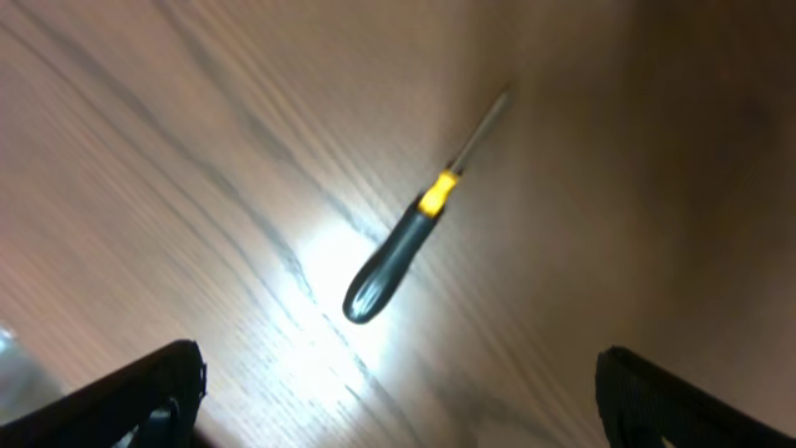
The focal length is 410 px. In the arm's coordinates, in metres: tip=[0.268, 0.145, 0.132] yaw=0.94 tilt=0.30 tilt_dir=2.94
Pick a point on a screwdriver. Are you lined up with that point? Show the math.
Screwdriver: at (379, 275)
Where the gripper would land: (430, 240)
Gap right in the picture ≈ -0.026 m
Gap up in the picture ≈ -0.018 m
Picture right, in the arm's axes = (cos(yaw), sin(yaw)) = (cos(0.94), sin(0.94)) = (0.590, 0.808)
Picture up, in the arm's axes = (-sin(yaw), cos(yaw)) = (-0.808, 0.590)
Move = gap right × picture right + gap up × picture up = -0.026 × (0.590, 0.808) + (-0.018) × (-0.808, 0.590) = (-0.001, -0.032) m
Target = tip + move = (0.268, 0.145) + (-0.001, -0.032) = (0.267, 0.113) m
Distance to move = √((-0.001)² + (-0.032)²) = 0.032 m
Lined up (within 0.02 m)? 0.032 ≥ 0.02, so no
